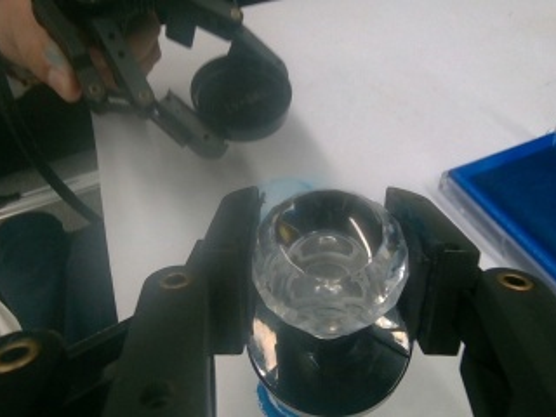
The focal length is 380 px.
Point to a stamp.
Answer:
(327,261)

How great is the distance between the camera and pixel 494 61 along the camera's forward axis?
319mm

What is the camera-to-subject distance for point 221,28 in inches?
8.69

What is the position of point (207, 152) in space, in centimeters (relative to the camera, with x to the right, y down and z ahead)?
(-3.6, -2.9, 19.8)

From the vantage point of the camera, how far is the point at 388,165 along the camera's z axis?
0.807 feet

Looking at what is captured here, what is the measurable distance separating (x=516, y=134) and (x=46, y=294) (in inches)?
12.90

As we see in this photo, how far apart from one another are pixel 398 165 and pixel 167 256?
15.5 cm

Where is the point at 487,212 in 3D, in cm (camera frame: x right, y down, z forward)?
(11.2, 0.2, 19.8)

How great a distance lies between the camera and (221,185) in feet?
0.81

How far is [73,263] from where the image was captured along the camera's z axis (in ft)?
0.83

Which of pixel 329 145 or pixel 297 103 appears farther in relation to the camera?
pixel 297 103

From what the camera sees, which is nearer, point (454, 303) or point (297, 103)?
point (454, 303)

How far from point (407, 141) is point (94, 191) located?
1.09 meters

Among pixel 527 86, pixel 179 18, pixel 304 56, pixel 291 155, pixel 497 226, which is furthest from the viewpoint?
pixel 304 56

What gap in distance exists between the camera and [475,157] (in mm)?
245

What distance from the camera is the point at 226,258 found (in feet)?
0.25

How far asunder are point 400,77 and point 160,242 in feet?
0.77

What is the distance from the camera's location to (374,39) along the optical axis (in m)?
0.36
